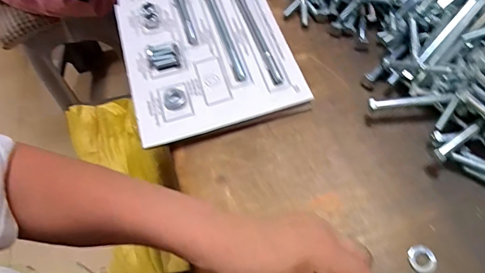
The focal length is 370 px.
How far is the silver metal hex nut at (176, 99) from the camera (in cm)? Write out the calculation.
Opposite edges: (163, 99), (186, 99)
True size ~ 2.5 cm
Size in the image = 186 - 163 = 23 px
Depth = focal length * true size / size in the image = 370 * 2.5 / 23 = 40.2 cm
